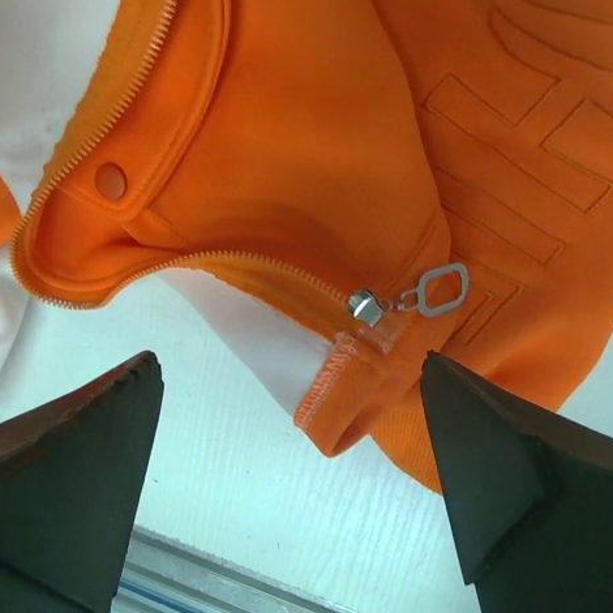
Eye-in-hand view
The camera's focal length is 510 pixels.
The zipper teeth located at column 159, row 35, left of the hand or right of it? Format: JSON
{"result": "left"}
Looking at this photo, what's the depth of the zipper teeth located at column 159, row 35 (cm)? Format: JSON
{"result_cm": 18.1}
